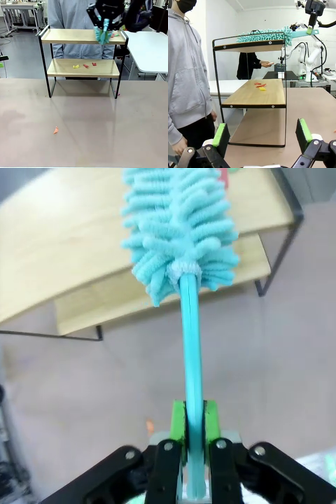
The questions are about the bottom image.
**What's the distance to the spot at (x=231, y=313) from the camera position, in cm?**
roughly 54.9 cm

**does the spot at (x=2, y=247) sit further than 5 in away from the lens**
yes

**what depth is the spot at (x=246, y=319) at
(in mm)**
roughly 541 mm

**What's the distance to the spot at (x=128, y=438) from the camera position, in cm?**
roughly 59.4 cm

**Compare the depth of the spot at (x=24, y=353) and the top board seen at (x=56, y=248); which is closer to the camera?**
the top board seen at (x=56, y=248)

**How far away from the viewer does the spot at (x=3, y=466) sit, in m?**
roughly 1.602 m

